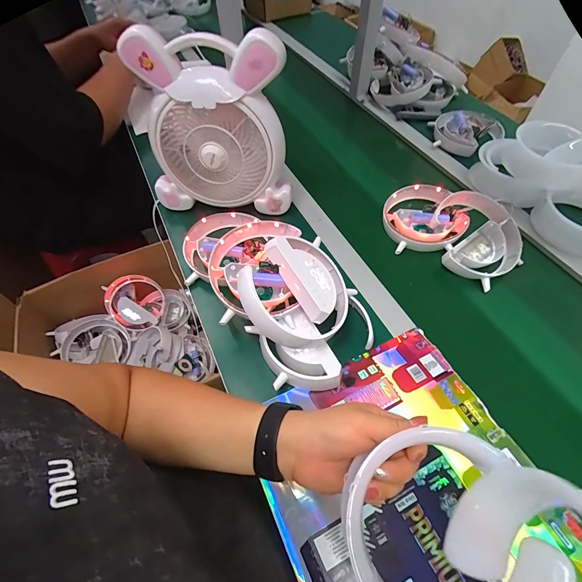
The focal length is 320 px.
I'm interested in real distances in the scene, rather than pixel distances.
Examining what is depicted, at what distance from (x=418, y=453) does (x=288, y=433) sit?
11.0 centimetres

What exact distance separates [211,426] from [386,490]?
16.7cm

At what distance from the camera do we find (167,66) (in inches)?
20.33

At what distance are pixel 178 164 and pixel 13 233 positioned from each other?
0.812 metres

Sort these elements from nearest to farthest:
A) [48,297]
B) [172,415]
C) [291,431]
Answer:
[291,431]
[172,415]
[48,297]

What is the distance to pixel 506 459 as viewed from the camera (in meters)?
0.230

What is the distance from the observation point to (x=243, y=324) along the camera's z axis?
464 mm

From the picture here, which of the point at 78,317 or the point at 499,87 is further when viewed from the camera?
the point at 499,87

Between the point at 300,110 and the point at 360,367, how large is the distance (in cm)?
64.3

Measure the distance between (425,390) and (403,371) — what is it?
0.114 ft

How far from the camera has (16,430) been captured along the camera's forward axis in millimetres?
179

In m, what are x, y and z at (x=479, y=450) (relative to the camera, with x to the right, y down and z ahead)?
(0.139, 0.118, 0.238)

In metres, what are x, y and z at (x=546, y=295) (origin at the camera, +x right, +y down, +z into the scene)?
(0.523, 0.008, 0.660)

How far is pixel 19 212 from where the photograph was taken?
0.974 meters

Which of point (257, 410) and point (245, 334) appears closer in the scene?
point (257, 410)

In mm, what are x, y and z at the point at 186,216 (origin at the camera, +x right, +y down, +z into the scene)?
(-211, -151, 650)

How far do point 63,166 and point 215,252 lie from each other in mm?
635

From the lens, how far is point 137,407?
12.90 inches

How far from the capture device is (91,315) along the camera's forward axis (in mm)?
1018

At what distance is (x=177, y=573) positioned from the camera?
0.185 meters

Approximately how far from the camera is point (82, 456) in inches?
7.74

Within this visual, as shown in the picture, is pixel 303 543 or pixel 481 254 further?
pixel 481 254

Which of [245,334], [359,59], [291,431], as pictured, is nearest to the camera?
[291,431]
